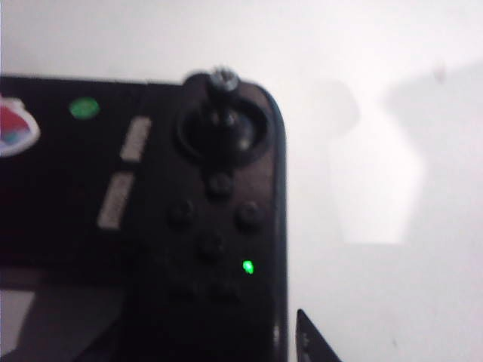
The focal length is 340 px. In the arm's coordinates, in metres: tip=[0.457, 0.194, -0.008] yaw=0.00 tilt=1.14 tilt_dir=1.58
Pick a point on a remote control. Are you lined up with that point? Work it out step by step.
Remote control: at (148, 186)
Where the gripper would land if it went straight down: (213, 313)
Error right in the image ≈ -0.021 m
Error up in the image ≈ 0.032 m
Image right, in the arm's axes = (cos(yaw), sin(yaw)) = (cos(0.00), sin(0.00)) = (1.000, 0.000)
Image up, in the arm's axes = (-sin(yaw), cos(yaw)) = (0.000, 1.000)
Move = error right * image right + error up * image up = -0.021 * (1.000, 0.000) + 0.032 * (0.000, 1.000) = (-0.021, 0.032) m
Goal = tip + move = (0.457, 0.194) + (-0.021, 0.032) = (0.436, 0.226) m
Distance to move = sqrt((-0.021)^2 + 0.032^2) = 0.038 m
Lined up (within 0.02 m)? 0.038 >= 0.02, so no
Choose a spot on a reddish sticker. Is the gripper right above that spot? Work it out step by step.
Reddish sticker: at (19, 128)
Where the gripper would land if it went straight down: (213, 313)
Error right in the image ≈ -0.074 m
Error up in the image ≈ 0.060 m
Image right, in the arm's axes = (cos(yaw), sin(yaw)) = (cos(0.00), sin(0.00)) = (1.000, 0.000)
Image up, in the arm's axes = (-sin(yaw), cos(yaw)) = (0.000, 1.000)
Move = error right * image right + error up * image up = -0.074 * (1.000, 0.000) + 0.060 * (0.000, 1.000) = (-0.074, 0.060) m
Goal = tip + move = (0.457, 0.194) + (-0.074, 0.060) = (0.383, 0.254) m
Distance to move = sqrt((-0.074)^2 + 0.060^2) = 0.095 m
Lined up (within 0.02 m)? 0.095 >= 0.02, so no
